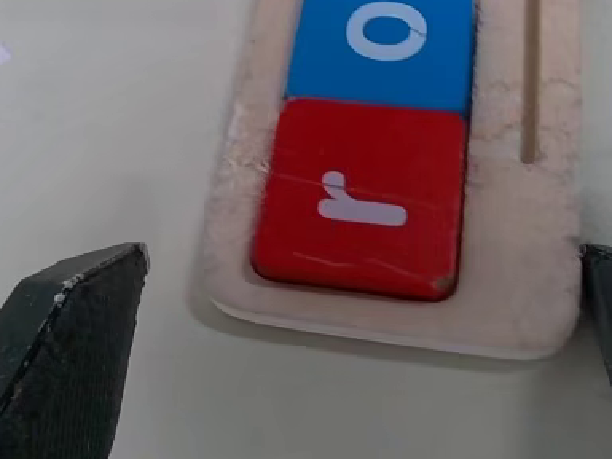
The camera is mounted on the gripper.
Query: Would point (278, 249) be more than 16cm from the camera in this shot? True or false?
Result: False
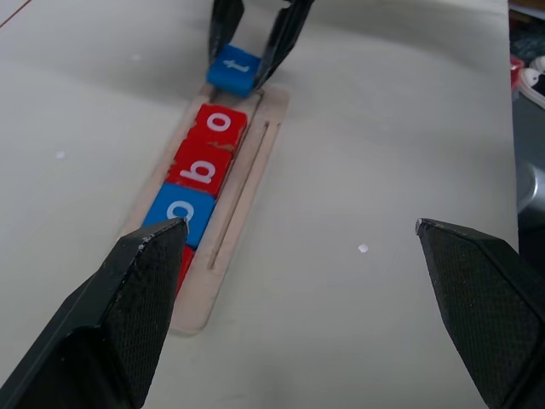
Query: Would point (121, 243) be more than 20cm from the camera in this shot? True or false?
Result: False
